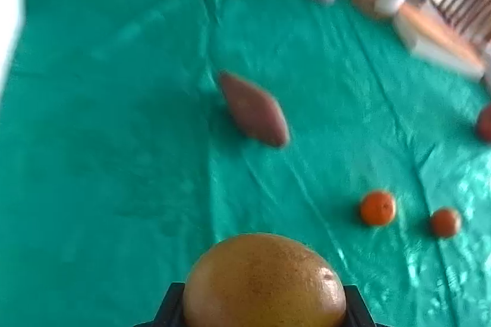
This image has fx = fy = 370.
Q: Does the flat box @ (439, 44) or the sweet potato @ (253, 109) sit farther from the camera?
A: The flat box
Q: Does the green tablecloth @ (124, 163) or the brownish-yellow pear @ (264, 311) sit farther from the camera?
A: The green tablecloth
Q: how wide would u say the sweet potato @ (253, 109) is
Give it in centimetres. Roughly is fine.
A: 4 centimetres
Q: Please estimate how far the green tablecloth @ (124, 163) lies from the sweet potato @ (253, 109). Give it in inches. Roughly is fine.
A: 4 inches
